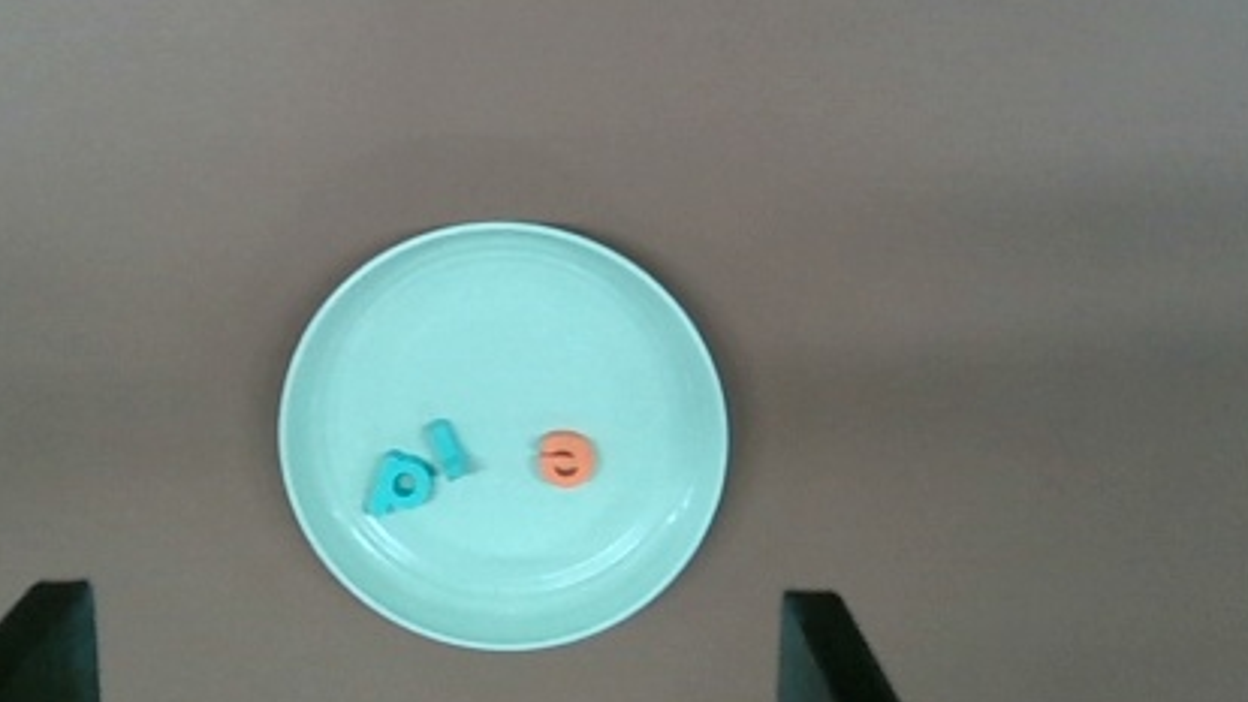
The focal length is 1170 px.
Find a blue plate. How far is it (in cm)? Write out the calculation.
Position in the image: (513, 335)
Opposite edges: (281, 436), (724, 436)
Apparent size = 724 − 281 = 443 px
Real size ≈ 19.7 cm
Depth = focal length × real size / apparent size = 1170 × 19.7 / 443 = 52.0 cm
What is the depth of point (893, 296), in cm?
52.2
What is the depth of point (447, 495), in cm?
54.2
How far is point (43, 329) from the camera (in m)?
0.548
